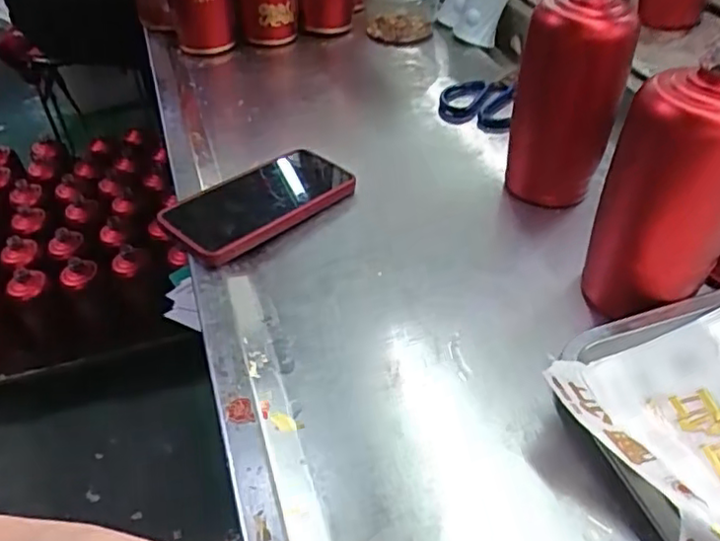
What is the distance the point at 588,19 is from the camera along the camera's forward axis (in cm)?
48.4

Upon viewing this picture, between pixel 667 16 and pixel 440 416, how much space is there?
0.703 m

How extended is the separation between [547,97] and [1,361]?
1.124 meters

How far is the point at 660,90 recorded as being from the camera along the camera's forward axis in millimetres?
384

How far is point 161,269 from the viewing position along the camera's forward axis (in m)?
1.187

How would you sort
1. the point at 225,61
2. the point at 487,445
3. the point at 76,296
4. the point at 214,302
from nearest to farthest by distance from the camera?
the point at 487,445 → the point at 214,302 → the point at 225,61 → the point at 76,296

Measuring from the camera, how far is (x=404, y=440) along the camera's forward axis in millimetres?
383

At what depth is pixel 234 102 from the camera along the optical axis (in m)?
0.748

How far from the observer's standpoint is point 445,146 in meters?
0.677

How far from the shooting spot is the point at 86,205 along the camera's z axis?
1.300m

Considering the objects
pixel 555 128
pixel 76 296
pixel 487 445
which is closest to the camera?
pixel 487 445

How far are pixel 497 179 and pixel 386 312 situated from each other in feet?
0.732

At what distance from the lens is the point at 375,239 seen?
543 millimetres

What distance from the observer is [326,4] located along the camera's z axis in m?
0.872

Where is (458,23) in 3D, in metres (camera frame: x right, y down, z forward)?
(0.142, -0.357, 0.915)

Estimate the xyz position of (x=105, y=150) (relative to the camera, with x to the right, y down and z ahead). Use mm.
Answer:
(-609, -286, 1513)

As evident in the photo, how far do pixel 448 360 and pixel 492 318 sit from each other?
0.055 m

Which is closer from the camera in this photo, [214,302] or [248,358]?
[248,358]

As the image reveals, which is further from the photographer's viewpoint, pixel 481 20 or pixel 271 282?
pixel 481 20

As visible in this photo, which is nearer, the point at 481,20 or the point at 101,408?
the point at 481,20

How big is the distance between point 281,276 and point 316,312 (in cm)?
4.8

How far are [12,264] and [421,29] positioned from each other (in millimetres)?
865

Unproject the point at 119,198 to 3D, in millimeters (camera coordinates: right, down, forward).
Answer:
(-513, -153, 1351)
